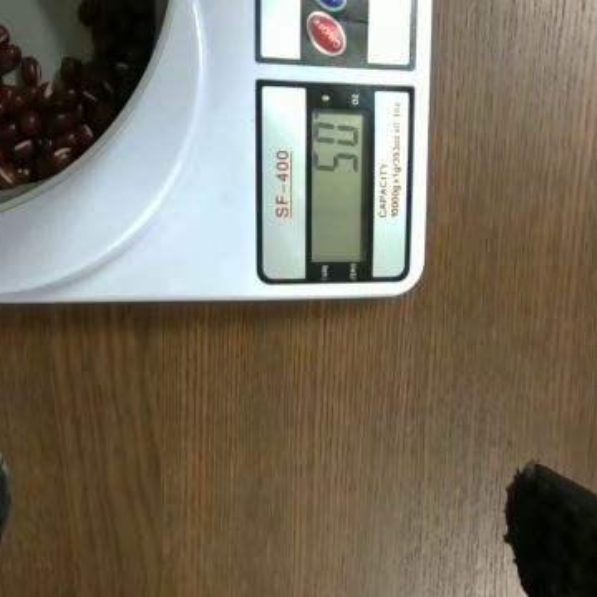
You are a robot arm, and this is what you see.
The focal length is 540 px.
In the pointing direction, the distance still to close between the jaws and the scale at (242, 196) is 109 mm.
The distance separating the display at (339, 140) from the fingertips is 131 mm.
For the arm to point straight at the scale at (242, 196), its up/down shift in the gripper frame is 23 mm up.
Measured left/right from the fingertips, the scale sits 8 mm to the left.
